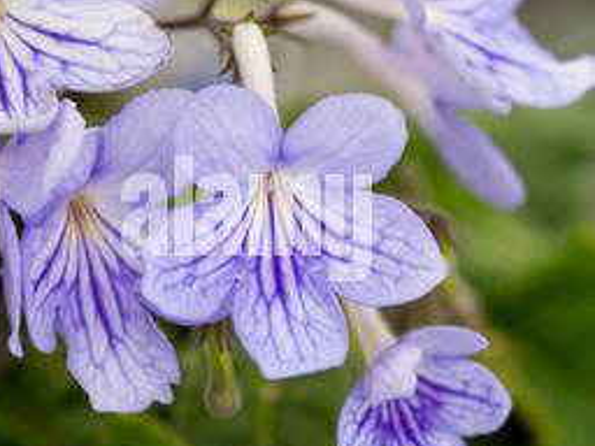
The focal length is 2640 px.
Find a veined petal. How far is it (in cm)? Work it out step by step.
Pixel: (96, 312)
Edge pixels: (45, 221), (145, 407)
Span in pixels = √((145 − 45)² + (407 − 221)²) = 211 px
Actual span ≈ 2.7 cm
Distance from the camera = focal length × actual span ÷ span in pixels = 2640 × 2.7 ÷ 211 = 33.8 cm
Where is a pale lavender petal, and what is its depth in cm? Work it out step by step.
Pixel: (289, 319)
Edge pixels: (252, 259), (321, 370)
Span in pixels = √((321 − 252)² + (370 − 259)²) = 131 px
Actual span ≈ 1.6 cm
Distance from the camera = focal length × actual span ÷ span in pixels = 2640 × 1.6 ÷ 131 = 32.2 cm
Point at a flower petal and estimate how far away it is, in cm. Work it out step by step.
Pixel: (87, 42)
Edge pixels: (3, 31), (170, 54)
Span in pixels = √((170 − 3)² + (54 − 31)²) = 169 px
Actual span ≈ 2.1 cm
Distance from the camera = focal length × actual span ÷ span in pixels = 2640 × 2.1 ÷ 169 = 32.8 cm
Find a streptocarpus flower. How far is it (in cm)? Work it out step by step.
Pixel: (94, 247)
Edge pixels: (68, 103), (105, 412)
Span in pixels = √((105 − 68)² + (412 − 103)²) = 311 px
Actual span ≈ 3.9 cm
Distance from the camera = focal length × actual span ÷ span in pixels = 2640 × 3.9 ÷ 311 = 33.1 cm
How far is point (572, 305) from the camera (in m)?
0.50
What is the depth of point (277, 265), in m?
0.33
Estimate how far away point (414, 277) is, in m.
0.32
